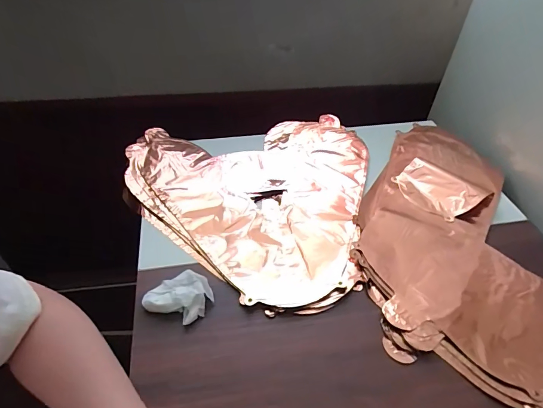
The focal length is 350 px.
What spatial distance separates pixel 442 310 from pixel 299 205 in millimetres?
232

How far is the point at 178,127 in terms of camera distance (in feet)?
3.00

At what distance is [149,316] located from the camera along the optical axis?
1.346ft

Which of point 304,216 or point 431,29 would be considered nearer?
point 304,216

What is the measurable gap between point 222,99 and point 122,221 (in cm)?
52.9

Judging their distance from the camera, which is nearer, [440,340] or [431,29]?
[440,340]

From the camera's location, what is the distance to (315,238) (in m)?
0.49

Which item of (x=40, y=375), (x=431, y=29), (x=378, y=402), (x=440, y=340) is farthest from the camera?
(x=431, y=29)

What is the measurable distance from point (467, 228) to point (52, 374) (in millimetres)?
539

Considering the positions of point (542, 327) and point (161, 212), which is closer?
point (542, 327)

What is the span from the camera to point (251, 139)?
0.68m

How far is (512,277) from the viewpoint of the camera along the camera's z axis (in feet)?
1.54

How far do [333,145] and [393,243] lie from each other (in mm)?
261

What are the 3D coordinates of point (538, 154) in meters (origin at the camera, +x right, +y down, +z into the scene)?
(0.482, -0.090, 0.655)

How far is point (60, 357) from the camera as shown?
0.31 meters

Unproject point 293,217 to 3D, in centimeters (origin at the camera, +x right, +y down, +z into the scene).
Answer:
(3.1, 2.0, 51.9)

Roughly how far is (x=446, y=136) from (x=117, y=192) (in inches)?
34.69

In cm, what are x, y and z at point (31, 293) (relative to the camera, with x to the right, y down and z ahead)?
(-21.8, 8.1, 31.5)

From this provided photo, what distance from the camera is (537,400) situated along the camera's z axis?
35.8 centimetres

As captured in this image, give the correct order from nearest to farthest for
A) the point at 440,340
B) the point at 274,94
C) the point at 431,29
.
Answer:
the point at 440,340 → the point at 274,94 → the point at 431,29

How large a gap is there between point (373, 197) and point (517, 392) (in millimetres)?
300

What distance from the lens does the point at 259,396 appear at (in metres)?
0.35

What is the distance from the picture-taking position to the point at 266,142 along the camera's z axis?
0.67 meters
